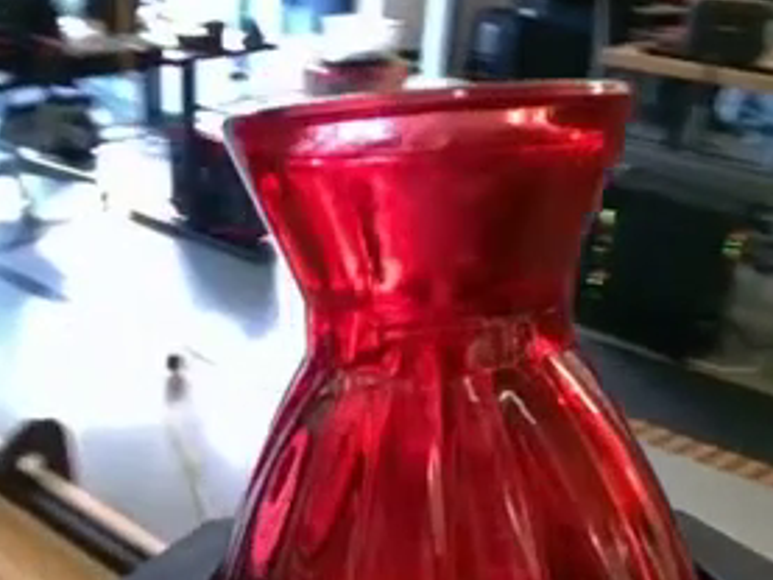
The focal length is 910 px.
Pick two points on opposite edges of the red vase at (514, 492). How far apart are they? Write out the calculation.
Physical span ≈ 3.8 cm
Endpoints: (249, 492), (659, 492)
Span in the image = 659 - 249 = 410 px
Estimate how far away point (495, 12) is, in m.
4.666
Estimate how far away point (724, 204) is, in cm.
272.6
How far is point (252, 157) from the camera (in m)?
0.081
